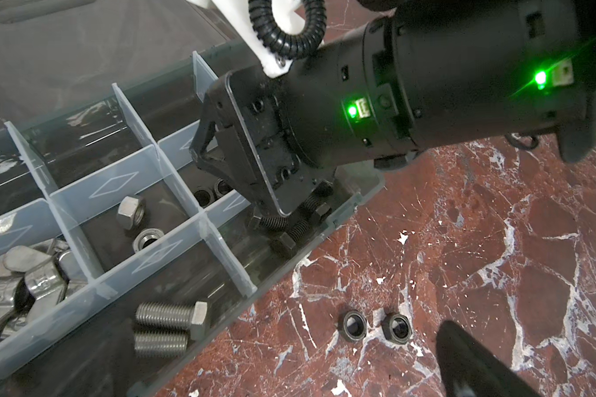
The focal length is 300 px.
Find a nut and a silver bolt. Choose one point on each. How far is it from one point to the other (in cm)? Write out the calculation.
Nut: at (131, 208), depth ~ 23.0 cm
Silver bolt: at (155, 343), depth ~ 20.2 cm
Offset across the image ~ 8.7 cm
Depth offset = 23.0 - 20.2 = 2.8 cm
Distance = sqrt(offset across the image**2 + depth offset**2) = sqrt(8.7**2 + 2.8**2) = 9.1 cm
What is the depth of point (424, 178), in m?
0.342
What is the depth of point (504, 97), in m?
0.093
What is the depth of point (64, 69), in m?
0.298
